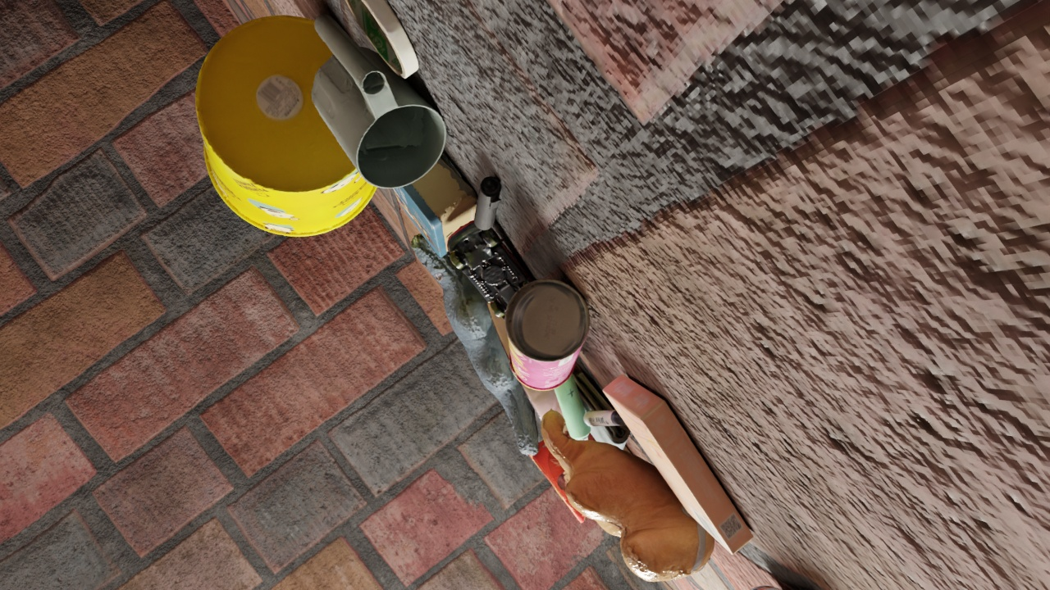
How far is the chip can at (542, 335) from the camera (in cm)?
70.5
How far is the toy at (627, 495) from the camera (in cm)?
80.6
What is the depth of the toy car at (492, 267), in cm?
76.4
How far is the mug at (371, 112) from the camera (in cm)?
63.9
